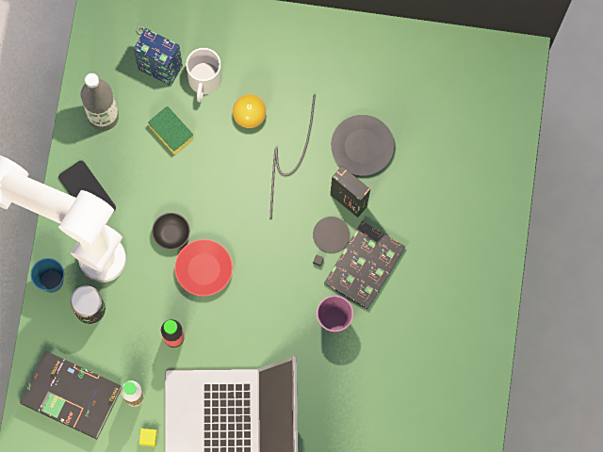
the box near (158, 56) depth estimate	15 ft
the can near (88, 304) depth	15 ft
camera depth of the point at (16, 296)	17 ft
the point at (356, 266) distance from viewpoint	15 ft
lens-to-point at (289, 297) distance	15 ft
